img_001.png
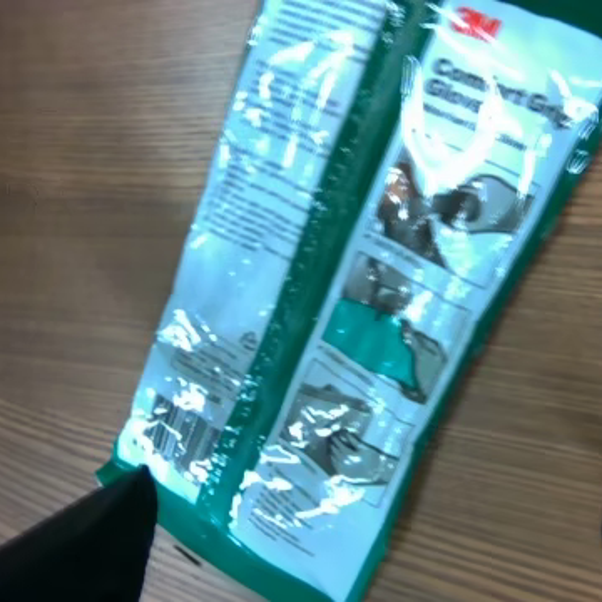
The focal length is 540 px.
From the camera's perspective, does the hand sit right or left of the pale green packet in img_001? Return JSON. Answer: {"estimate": "left"}
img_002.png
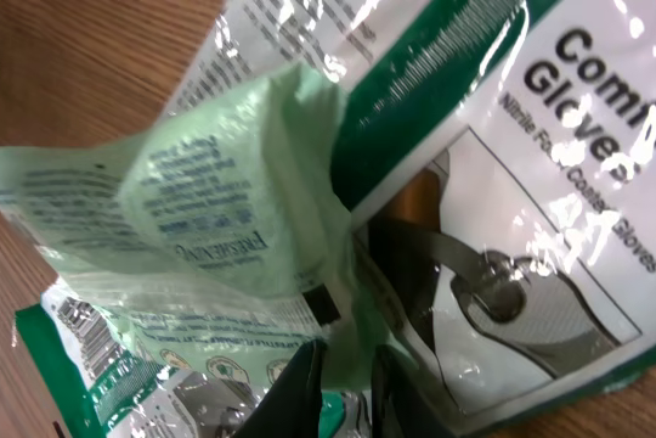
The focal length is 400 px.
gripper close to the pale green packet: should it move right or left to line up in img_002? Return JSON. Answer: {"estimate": "left"}
